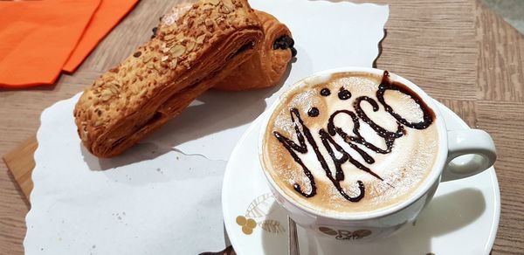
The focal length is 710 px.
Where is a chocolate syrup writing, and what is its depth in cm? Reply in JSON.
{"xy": [350, 139], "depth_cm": 36.2}
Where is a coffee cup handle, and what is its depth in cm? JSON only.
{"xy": [468, 154], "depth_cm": 35.2}
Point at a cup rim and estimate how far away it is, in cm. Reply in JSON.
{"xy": [385, 210], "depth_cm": 33.3}
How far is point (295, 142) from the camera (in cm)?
36.6
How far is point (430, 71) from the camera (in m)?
0.502
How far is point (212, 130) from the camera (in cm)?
49.5
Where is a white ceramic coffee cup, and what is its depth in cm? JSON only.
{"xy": [405, 207], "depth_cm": 33.4}
